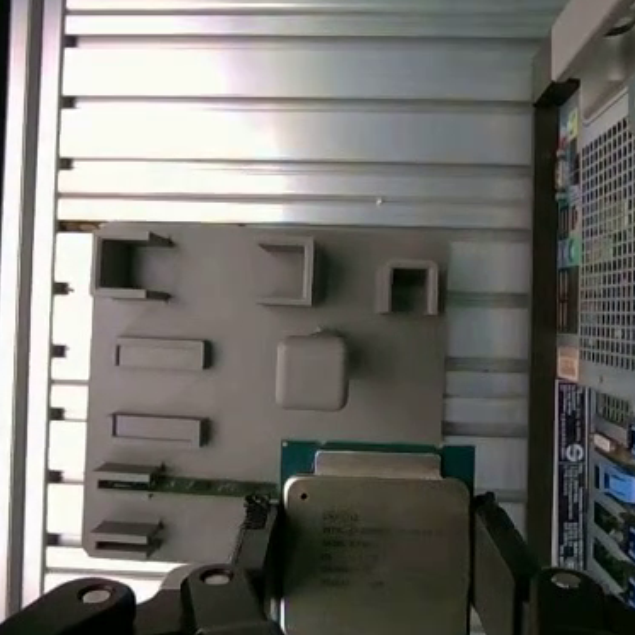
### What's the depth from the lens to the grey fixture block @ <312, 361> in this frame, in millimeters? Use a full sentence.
From where the picture was taken, the grey fixture block @ <312, 361> is about 272 millimeters away.

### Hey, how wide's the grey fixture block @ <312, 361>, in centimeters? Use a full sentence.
Width-wise, the grey fixture block @ <312, 361> comes in at 2.9 centimeters.

